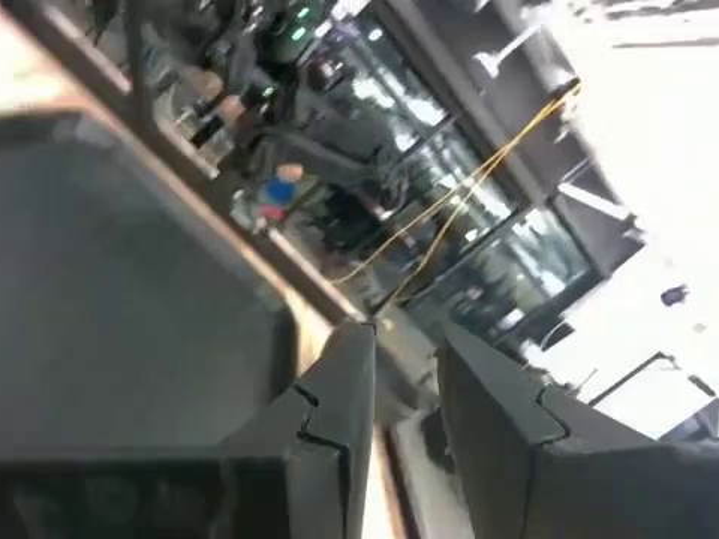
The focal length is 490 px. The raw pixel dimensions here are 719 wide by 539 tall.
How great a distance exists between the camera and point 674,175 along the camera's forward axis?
348.4 centimetres

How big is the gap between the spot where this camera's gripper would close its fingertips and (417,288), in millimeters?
4803

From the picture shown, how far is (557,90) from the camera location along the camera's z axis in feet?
13.946

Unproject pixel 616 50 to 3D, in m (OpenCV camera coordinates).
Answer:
(1.821, -1.554, 3.403)

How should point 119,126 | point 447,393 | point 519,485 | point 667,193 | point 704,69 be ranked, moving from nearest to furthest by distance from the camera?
point 519,485 < point 447,393 < point 119,126 < point 704,69 < point 667,193

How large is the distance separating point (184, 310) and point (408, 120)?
4314mm

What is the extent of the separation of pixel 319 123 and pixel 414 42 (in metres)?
4.048

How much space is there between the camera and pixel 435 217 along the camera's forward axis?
184.52 inches

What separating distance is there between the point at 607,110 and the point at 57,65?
4.031 meters

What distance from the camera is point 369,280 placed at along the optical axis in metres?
4.910

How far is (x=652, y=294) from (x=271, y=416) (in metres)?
4.727

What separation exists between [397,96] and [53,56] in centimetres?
409.9

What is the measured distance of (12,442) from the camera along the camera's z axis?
24.8cm

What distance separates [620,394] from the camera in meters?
3.955

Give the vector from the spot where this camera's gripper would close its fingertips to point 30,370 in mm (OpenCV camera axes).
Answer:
(-203, 40, 176)

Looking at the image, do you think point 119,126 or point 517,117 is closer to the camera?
point 119,126

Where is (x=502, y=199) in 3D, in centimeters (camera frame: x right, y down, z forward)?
(134.2, -65.3, 456.5)

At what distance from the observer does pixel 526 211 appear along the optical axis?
4570 millimetres

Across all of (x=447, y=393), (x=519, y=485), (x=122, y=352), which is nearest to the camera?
(x=519, y=485)

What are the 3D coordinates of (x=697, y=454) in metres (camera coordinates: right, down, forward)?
(0.026, 0.014, 0.036)

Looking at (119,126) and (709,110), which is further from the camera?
(709,110)

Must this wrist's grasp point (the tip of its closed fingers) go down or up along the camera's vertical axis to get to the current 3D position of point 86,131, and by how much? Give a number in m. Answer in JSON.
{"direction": "up", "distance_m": 0.176}

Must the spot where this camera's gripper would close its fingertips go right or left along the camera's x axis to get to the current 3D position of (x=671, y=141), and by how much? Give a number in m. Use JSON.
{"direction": "right", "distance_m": 2.168}

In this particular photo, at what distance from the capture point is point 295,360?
560 millimetres

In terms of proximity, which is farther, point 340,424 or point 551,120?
point 551,120

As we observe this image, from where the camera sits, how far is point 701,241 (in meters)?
3.559

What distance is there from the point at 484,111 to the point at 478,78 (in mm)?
288
